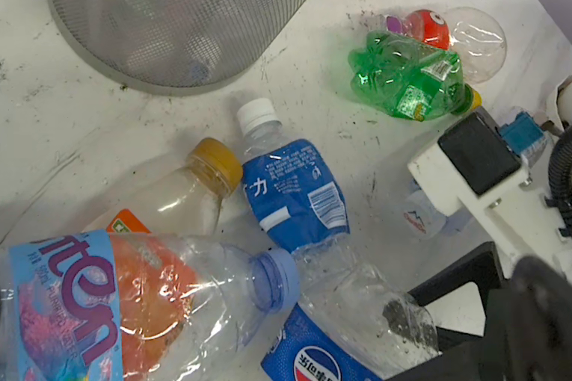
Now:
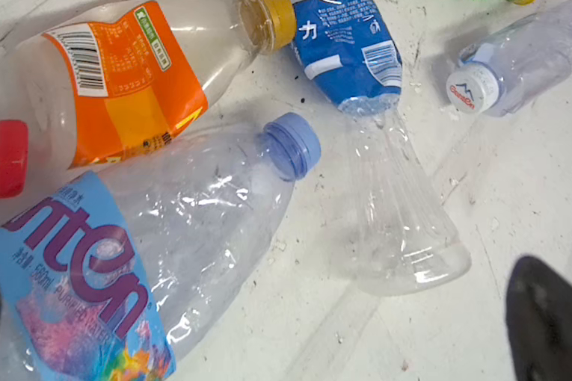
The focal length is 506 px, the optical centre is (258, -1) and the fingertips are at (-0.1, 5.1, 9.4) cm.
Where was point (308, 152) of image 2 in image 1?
[285, 284]
